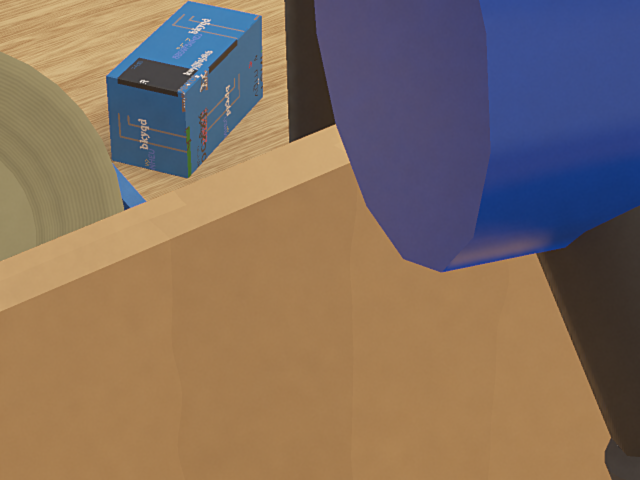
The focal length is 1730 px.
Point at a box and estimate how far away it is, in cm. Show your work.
Pixel: (185, 88)
Edges: (139, 45), (231, 129)
Span in the image = sqrt((231 - 139)^2 + (129 - 45)^2) = 125 px
Real span ≈ 9.8 cm
Depth = focal length * real span / span in the image = 1730 * 9.8 / 125 = 135.6 cm
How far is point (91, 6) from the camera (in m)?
1.525
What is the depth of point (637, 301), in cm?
26.9
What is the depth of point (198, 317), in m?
0.504
